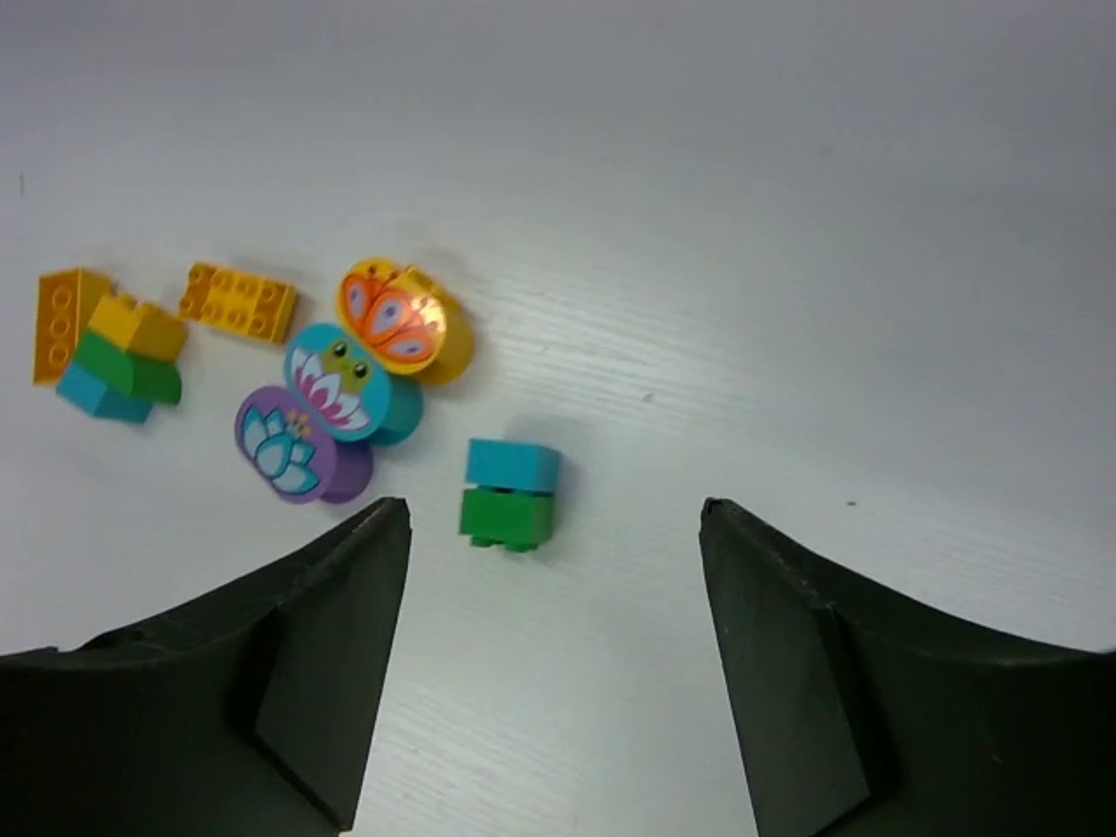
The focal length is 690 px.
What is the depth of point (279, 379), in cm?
35.5
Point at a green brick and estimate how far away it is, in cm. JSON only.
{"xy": [517, 522], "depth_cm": 27.8}
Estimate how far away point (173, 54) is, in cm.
40.8
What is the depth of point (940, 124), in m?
0.282
